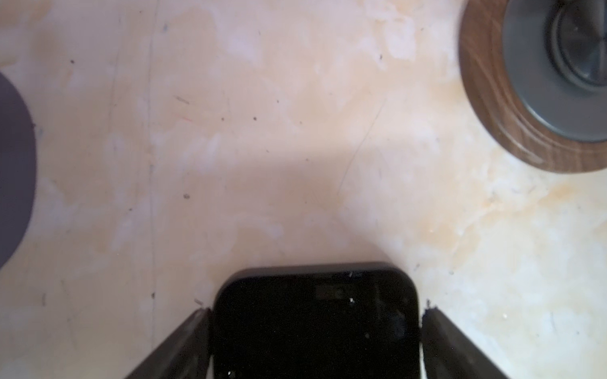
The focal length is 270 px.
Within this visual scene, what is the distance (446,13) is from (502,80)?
0.115 feet

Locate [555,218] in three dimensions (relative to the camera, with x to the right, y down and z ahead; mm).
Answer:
(106, 11, 109)

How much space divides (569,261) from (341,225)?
98 millimetres

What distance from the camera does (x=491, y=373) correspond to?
65mm

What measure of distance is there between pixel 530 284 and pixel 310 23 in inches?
5.25

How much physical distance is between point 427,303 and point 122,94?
5.42 inches

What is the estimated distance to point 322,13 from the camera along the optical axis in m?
0.104

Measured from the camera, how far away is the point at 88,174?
0.330 feet

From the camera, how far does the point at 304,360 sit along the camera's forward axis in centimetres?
9.3

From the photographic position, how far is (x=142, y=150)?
0.333 feet

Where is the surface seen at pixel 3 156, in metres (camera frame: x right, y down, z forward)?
(-0.103, -0.011, 0.098)

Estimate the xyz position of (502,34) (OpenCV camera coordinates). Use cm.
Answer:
(7.8, -5.7, 9.9)

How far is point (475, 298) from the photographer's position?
0.108 m

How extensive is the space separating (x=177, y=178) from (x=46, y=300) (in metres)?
0.058

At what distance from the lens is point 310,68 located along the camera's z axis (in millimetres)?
104

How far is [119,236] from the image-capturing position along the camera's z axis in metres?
0.101

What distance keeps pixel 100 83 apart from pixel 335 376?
128 millimetres

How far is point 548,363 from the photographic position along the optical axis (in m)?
0.110
